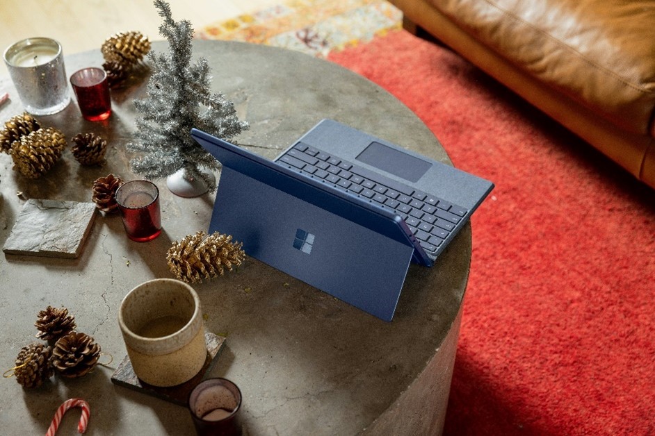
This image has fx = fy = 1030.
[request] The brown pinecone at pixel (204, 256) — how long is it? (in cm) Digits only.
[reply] 9.1
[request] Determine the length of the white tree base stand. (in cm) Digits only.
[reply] 6.6
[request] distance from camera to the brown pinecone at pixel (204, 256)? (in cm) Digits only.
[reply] 124.6
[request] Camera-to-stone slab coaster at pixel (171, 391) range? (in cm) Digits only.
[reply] 113.1
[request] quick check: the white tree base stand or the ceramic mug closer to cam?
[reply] ceramic mug
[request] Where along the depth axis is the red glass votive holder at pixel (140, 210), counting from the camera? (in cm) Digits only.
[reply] 127.1
